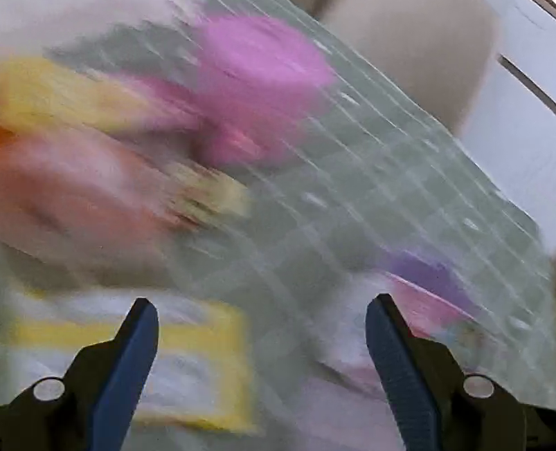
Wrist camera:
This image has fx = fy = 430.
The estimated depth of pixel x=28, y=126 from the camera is 16.9 centimeters.
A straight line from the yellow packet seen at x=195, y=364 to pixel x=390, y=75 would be 91.8 centimeters long.
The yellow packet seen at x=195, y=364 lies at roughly 19.4 centimeters from the camera.
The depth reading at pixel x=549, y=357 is 31.8 centimeters.
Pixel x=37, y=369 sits 15.8 centimeters from the camera.
